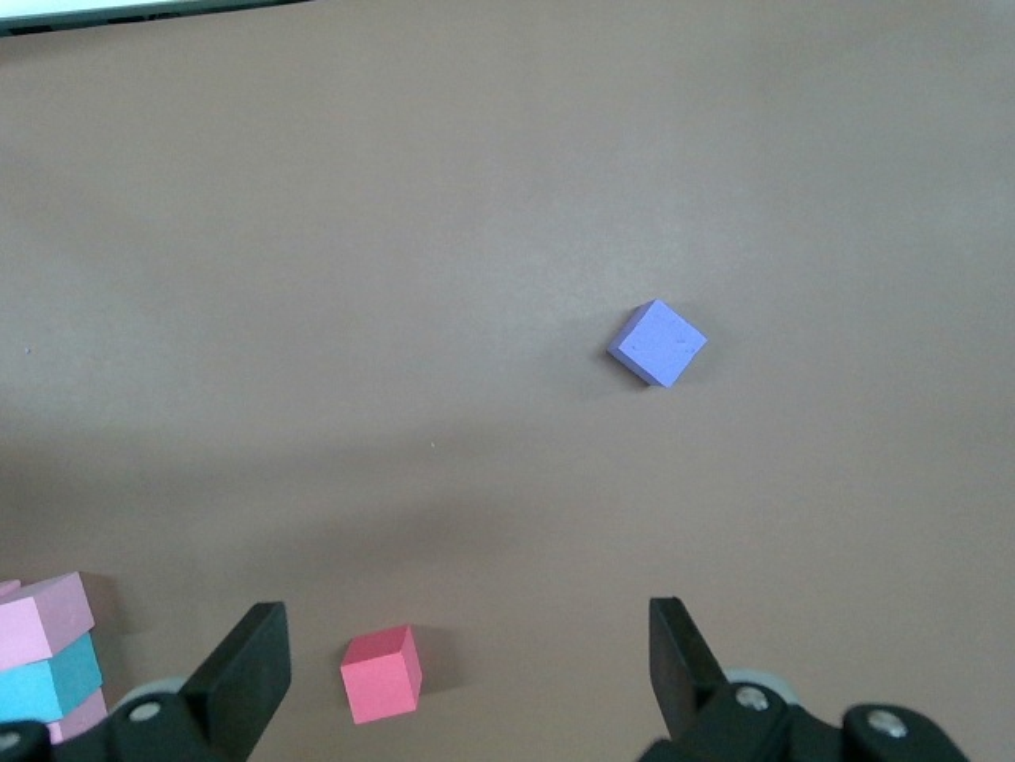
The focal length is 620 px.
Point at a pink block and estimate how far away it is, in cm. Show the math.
Position in the image: (383, 675)
Edges: (371, 633), (392, 715)
Size in the image = √((392 - 371)² + (715 - 633)²) = 85 px
Physical size ≈ 7.9 cm
Distance from the camera = focal length × physical size / size in the image = 620 × 7.9 / 85 = 57.6 cm
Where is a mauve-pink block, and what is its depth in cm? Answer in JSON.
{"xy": [83, 715], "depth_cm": 59.3}
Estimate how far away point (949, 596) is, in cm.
64.0
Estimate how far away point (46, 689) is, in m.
0.56
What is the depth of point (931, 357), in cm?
62.7
